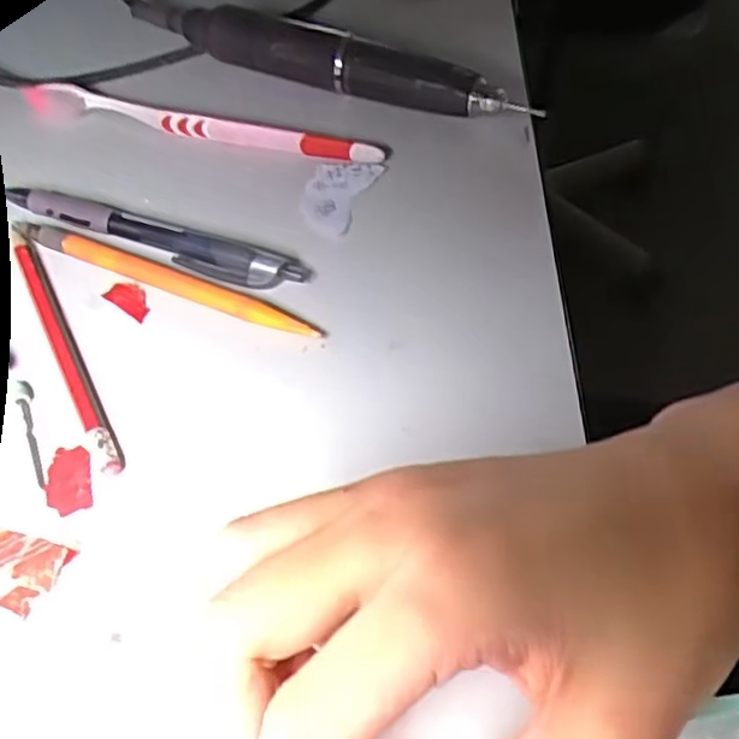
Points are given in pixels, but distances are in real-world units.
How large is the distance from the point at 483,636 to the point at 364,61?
278 millimetres

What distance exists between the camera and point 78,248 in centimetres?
32.0

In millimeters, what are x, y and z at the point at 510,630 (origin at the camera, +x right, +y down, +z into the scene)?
(27, 50, 152)

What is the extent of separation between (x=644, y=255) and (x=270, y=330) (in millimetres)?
1249

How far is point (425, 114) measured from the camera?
358 mm

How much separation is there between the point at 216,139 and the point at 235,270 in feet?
0.279

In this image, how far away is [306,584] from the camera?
0.572ft

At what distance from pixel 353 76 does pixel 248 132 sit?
55 mm

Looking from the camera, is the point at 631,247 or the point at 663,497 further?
the point at 631,247

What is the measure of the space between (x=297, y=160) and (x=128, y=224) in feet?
0.259

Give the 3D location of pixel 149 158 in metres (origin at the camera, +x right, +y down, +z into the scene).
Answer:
(-0.100, -0.096, 0.359)

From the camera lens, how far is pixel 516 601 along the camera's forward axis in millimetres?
152

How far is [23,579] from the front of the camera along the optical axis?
242mm

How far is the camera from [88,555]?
24.9 cm

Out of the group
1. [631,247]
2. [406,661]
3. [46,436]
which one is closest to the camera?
[406,661]

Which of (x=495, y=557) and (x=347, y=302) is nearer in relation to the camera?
(x=495, y=557)

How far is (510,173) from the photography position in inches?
13.71

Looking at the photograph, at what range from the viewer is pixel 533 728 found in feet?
0.540

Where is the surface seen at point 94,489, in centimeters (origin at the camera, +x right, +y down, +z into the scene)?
(-9.1, 4.0, 26.1)

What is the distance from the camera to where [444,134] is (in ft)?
1.173

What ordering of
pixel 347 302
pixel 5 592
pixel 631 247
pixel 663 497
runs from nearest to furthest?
1. pixel 663 497
2. pixel 5 592
3. pixel 347 302
4. pixel 631 247

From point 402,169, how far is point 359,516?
0.689 feet

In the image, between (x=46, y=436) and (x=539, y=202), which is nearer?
(x=46, y=436)
